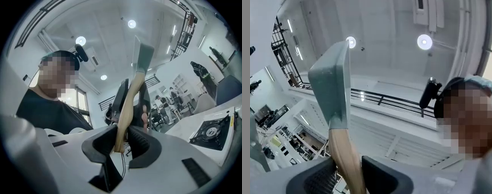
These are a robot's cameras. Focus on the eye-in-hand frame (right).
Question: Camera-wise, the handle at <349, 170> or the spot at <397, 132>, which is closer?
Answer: the handle at <349, 170>

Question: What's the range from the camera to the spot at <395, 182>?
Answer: ~0.04 m

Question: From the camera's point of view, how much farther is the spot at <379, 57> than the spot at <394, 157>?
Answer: ~1.44 m

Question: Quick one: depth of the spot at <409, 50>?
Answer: ~3.68 m

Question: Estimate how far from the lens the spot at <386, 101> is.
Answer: ~2.63 m

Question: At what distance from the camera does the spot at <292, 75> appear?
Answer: ~3.65 m

